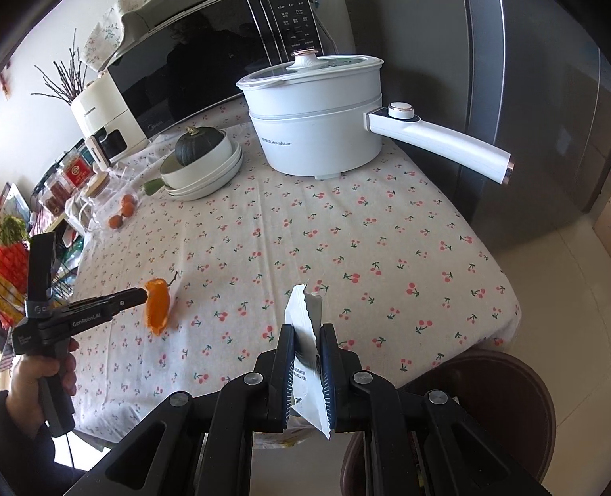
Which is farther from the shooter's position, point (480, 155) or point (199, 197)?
point (199, 197)

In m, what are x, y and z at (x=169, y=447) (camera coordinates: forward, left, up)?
(0.037, 0.034, -0.048)

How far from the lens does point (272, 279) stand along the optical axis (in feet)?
0.91

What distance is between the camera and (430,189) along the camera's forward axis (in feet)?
1.05

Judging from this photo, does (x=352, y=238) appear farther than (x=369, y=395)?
Yes

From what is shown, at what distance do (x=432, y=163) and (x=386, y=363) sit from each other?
0.46 meters

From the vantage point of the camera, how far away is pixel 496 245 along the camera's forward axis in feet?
1.53

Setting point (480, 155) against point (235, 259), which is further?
point (235, 259)

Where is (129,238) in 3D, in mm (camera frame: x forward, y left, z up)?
(430, 380, 30)

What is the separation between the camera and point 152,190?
40.5 centimetres

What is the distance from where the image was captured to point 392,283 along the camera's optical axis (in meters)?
0.24

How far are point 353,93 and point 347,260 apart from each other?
0.727 ft

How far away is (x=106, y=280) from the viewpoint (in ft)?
1.21

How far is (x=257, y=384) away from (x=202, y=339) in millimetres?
208

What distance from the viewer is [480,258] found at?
231 mm

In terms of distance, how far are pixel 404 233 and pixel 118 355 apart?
1.441 ft

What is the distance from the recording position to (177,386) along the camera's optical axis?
0.21 m

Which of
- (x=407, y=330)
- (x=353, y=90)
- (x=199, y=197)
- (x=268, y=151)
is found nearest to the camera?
(x=407, y=330)

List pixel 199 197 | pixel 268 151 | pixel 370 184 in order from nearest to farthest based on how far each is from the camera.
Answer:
1. pixel 370 184
2. pixel 268 151
3. pixel 199 197

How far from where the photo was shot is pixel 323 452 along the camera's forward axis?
365 mm

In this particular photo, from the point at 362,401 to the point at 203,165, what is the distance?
419 mm

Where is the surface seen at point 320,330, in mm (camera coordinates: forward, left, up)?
(104, -7, -37)

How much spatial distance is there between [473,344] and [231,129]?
2.032 ft
